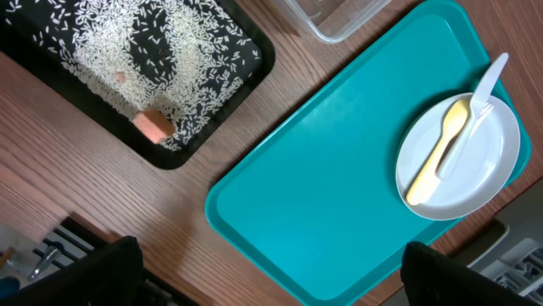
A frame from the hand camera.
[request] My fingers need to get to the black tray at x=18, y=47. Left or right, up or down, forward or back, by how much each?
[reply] Left 10.2 inches, up 1.8 inches, forward 8.9 inches
